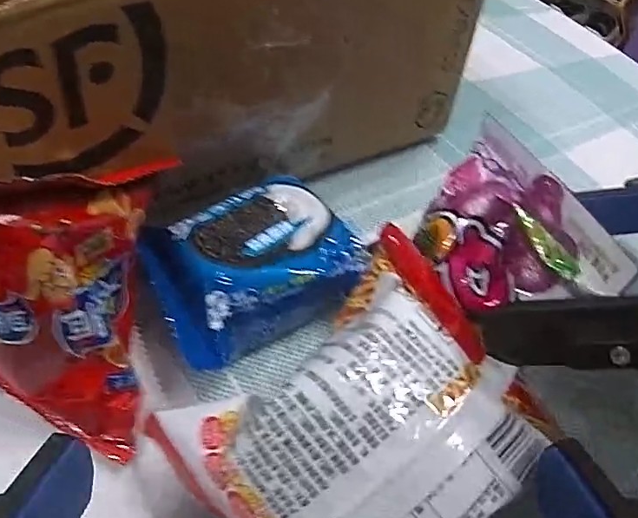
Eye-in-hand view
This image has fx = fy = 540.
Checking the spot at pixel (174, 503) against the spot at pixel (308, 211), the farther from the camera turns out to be the spot at pixel (308, 211).
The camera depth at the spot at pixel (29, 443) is 17 cm.
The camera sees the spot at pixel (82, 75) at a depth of 17 cm.
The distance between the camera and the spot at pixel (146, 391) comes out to 19 cm.
